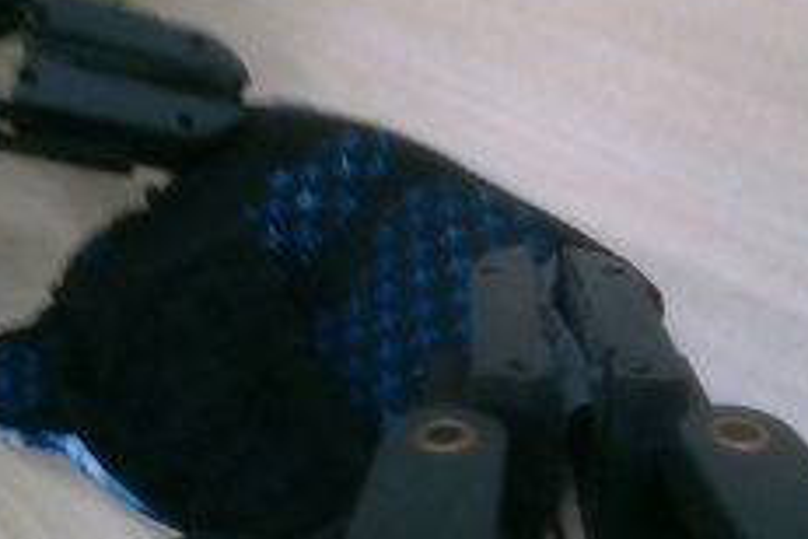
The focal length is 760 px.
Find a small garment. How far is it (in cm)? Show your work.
Position in the image: (215, 365)
Opposite edges: (112, 492), (423, 150)
Span in pixels = sqrt((423 - 112)^2 + (492 - 150)^2) = 462 px
Physical span: about 8.4 cm
Depth = focal length * physical span / span in pixels = 760 * 8.4 / 462 = 13.8 cm
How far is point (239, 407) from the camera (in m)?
0.118
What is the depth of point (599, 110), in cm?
15.0
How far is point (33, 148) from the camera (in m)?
0.140
